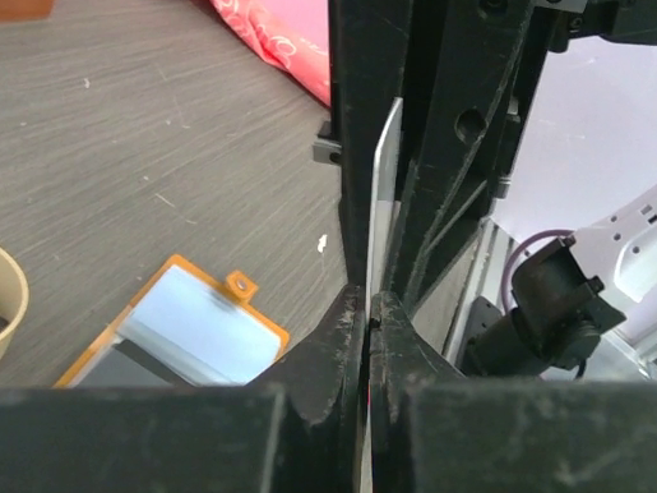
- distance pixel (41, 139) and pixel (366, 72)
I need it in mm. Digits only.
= 339
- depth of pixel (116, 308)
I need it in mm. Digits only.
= 358
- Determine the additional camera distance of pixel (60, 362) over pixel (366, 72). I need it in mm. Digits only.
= 160
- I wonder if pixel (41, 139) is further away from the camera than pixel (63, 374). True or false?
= true
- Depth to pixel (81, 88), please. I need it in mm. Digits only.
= 478
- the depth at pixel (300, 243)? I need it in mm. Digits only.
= 503
